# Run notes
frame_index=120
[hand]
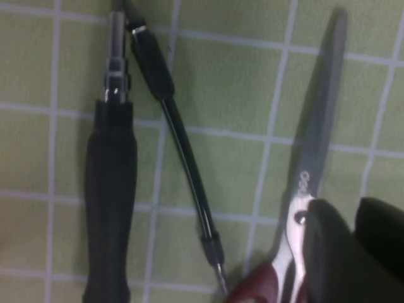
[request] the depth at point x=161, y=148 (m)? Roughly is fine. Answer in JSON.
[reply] {"answer_m": 0.19}
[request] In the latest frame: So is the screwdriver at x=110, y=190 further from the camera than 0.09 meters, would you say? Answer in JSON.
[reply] {"answer": true}
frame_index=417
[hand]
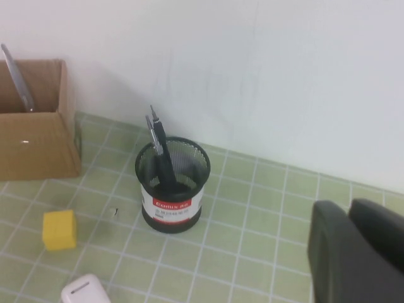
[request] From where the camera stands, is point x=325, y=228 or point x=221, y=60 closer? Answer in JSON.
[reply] {"answer": "point x=325, y=228"}
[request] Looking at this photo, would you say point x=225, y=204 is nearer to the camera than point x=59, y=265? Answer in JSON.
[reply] {"answer": false}
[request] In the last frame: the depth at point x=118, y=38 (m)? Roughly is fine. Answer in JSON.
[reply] {"answer_m": 0.56}
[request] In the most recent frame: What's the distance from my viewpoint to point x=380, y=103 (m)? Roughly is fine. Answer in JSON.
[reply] {"answer_m": 0.52}
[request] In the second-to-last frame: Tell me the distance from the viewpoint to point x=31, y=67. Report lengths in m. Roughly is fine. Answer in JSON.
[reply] {"answer_m": 0.18}
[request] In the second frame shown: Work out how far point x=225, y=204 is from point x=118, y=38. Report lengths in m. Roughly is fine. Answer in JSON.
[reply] {"answer_m": 0.30}
